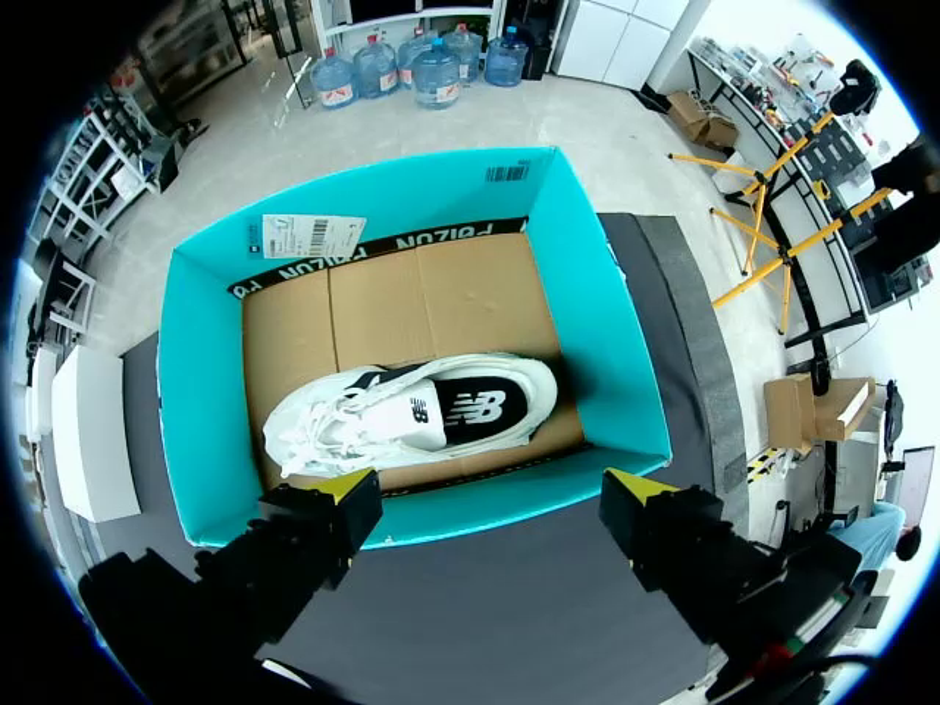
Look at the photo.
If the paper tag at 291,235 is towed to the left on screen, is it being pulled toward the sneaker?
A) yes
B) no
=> B)
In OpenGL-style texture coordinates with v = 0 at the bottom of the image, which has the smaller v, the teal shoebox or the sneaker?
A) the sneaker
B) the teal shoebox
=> A)
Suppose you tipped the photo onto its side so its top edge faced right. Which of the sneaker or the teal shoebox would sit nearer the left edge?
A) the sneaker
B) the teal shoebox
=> A)
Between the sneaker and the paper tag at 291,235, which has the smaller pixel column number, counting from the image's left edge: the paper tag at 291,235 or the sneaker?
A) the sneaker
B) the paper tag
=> B)
